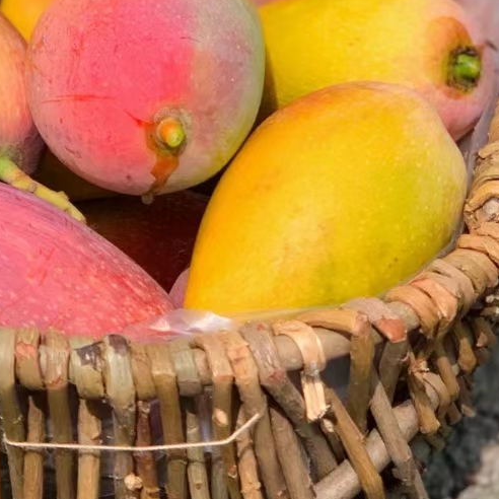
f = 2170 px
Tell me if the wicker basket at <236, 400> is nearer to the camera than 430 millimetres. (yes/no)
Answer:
no
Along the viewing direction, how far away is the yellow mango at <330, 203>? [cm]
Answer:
61.1 centimetres
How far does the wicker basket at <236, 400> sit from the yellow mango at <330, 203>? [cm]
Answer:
6.8 centimetres
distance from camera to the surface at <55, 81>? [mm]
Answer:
647 millimetres
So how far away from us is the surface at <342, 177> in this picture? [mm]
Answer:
613 millimetres
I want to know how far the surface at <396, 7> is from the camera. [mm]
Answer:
679 millimetres
